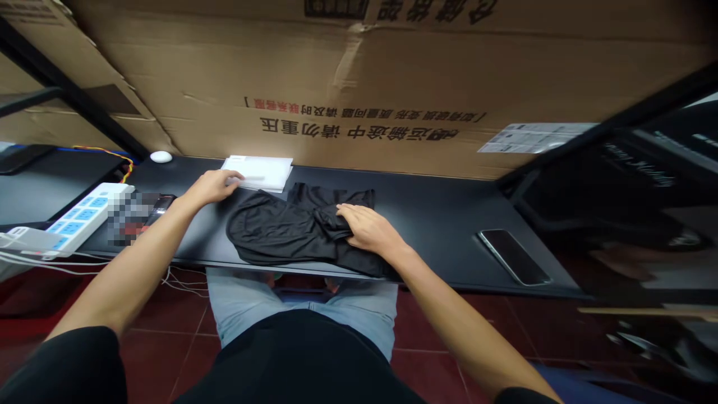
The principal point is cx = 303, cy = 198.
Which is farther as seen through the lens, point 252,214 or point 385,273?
point 252,214

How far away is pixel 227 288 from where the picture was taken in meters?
0.465

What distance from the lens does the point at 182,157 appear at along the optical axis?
23.19 inches

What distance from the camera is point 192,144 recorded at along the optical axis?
20.81 inches

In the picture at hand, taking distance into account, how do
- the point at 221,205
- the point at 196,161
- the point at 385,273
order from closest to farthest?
the point at 385,273 → the point at 221,205 → the point at 196,161

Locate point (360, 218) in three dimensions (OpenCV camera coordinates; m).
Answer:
(0.110, 0.052, 0.349)

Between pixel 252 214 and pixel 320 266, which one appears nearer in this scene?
pixel 320 266

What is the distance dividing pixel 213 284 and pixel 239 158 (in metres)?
0.475

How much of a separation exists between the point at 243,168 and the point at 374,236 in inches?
16.06

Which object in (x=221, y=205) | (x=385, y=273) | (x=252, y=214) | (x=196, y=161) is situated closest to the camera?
(x=385, y=273)

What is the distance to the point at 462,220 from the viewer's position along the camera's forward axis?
0.590 m

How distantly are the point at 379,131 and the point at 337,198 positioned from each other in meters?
0.234

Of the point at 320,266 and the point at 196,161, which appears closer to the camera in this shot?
the point at 320,266

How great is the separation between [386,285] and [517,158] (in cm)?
59.7

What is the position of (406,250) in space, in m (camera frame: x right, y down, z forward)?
(0.186, 0.126, 0.325)

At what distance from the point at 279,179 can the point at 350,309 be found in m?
0.473

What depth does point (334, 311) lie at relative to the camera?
0.442 m

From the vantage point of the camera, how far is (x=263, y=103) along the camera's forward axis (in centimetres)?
37.7

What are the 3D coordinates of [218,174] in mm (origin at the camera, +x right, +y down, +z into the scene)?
(-189, -68, 393)

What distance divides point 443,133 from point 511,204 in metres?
0.389

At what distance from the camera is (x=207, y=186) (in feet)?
1.226

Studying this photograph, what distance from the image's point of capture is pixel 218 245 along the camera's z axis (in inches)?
17.02

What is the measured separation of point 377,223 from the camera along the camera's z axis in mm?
349
